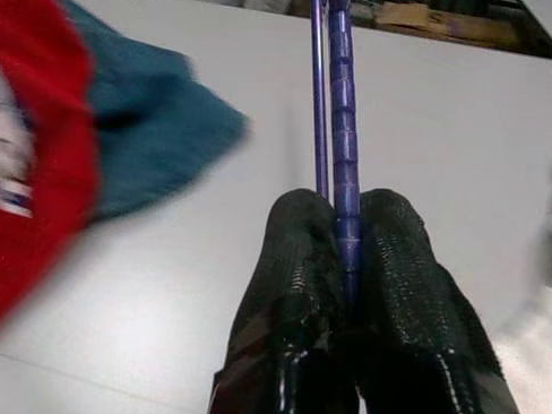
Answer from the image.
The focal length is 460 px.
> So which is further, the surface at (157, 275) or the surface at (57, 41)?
surface at (57, 41)
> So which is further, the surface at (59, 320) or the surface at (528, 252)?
surface at (528, 252)
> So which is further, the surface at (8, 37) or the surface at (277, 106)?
surface at (277, 106)
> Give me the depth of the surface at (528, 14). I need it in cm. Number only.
93.5
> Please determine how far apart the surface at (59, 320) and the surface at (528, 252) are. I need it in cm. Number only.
30.3
